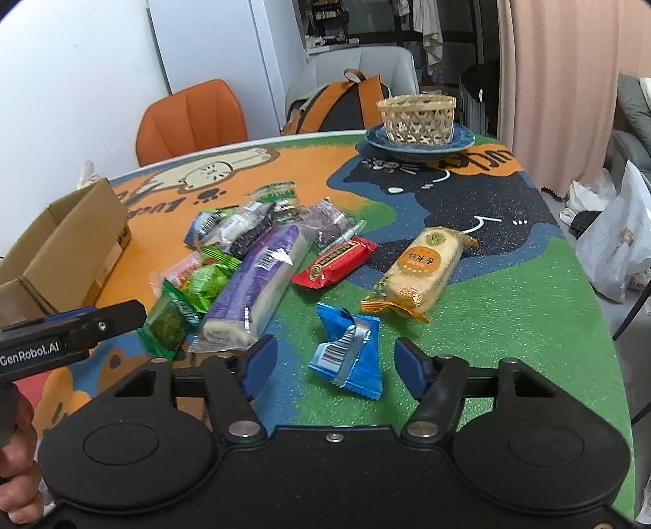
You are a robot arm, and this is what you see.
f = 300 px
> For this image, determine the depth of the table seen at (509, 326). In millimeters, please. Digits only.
182
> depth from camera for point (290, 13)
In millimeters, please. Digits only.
1030
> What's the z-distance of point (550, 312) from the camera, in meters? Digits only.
0.181
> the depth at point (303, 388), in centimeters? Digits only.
17.5
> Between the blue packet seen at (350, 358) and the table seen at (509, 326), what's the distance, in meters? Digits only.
0.113
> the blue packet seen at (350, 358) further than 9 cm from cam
yes
